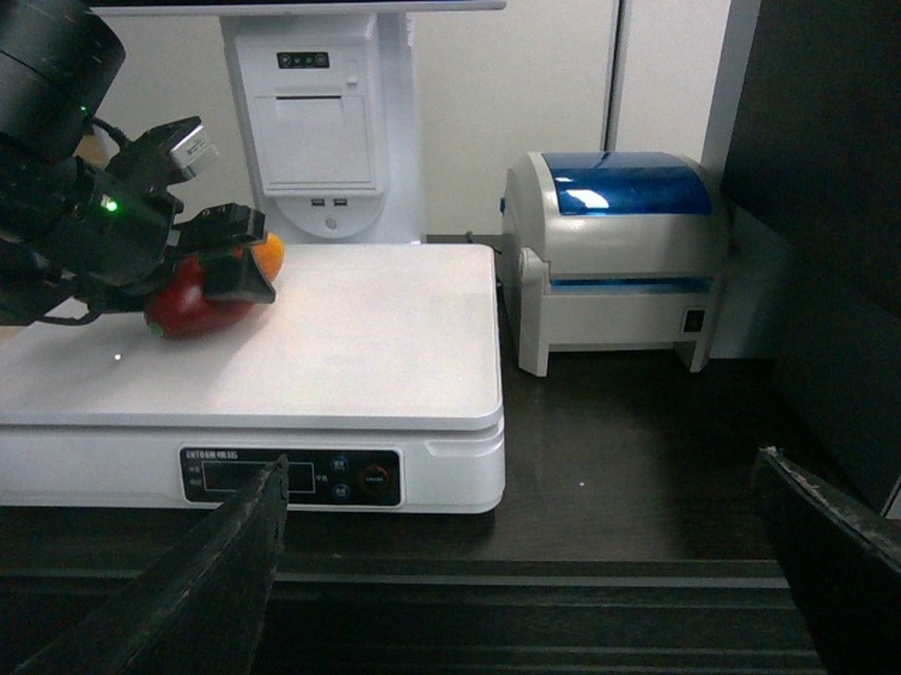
Could you work out how far sideways the hand must move to line up with the mango seen at 190,301, in mm? Answer in JSON. Count right as positive. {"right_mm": -189}
Could you tell me how far to the left or right the dark checkout seen at 620,466 is from the fingers, in mm? Answer in JSON. Use signs: + is right. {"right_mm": 106}
How far past the fingertips, in the pointing direction, is the dark checkout seen at 620,466, in mm? Answer in JSON. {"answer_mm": 246}
